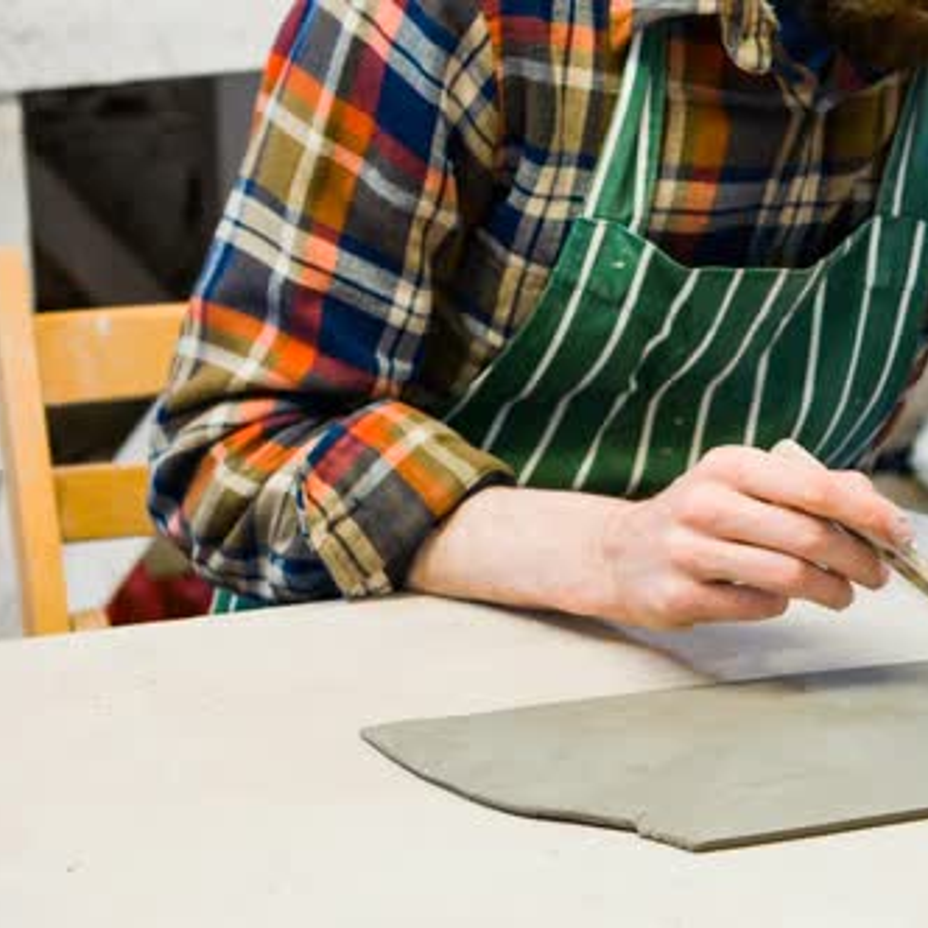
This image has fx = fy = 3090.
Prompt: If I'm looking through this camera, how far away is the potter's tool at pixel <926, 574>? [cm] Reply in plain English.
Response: 139 cm from the camera.

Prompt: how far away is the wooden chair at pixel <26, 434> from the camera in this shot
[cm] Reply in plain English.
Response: I'd estimate 176 cm.

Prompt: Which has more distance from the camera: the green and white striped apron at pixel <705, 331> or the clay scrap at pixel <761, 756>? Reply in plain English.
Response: That would be the green and white striped apron.

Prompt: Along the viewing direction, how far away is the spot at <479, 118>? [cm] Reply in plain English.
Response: Maybe 154 cm.

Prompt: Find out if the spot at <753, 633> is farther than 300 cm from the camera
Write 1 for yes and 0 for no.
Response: 0

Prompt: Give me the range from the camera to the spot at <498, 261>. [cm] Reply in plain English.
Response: 159 cm, roughly.

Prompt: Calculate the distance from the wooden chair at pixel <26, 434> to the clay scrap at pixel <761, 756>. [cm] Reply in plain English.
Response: About 59 cm apart.

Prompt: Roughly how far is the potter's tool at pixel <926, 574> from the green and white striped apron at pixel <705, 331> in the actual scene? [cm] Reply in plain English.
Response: Around 28 cm.

